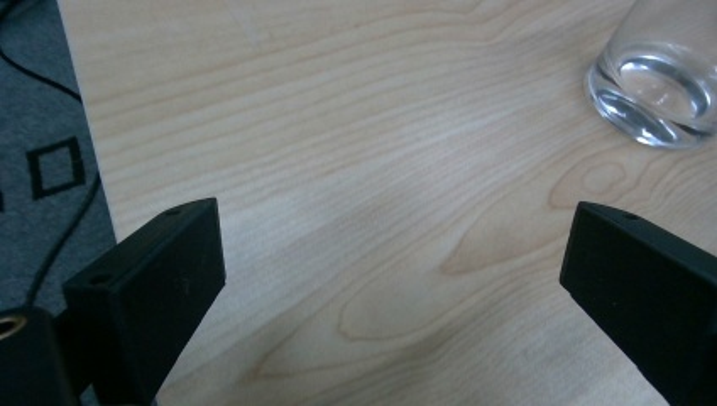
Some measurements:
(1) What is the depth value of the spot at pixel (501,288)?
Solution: 132 mm
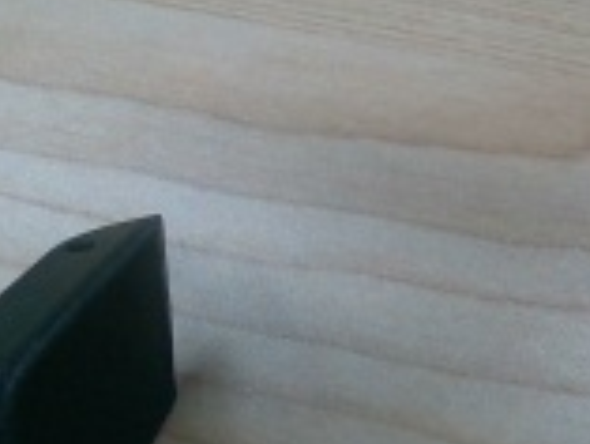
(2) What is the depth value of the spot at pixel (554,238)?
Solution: 149 mm
